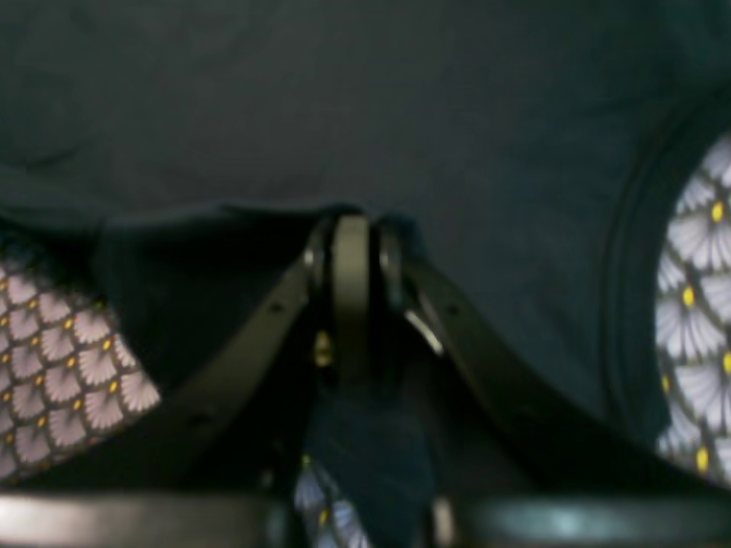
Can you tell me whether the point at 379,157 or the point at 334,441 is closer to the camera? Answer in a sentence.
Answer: The point at 334,441 is closest.
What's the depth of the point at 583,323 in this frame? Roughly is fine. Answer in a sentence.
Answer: I'd estimate 8 inches.
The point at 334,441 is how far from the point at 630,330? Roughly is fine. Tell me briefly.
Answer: 6 inches or so.
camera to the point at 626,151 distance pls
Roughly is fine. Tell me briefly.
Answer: 8 inches, roughly.
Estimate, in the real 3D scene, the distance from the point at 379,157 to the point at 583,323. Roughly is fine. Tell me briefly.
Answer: Around 5 inches, point to point.
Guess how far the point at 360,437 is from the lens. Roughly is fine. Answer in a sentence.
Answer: The point at 360,437 sits about 7 inches away.
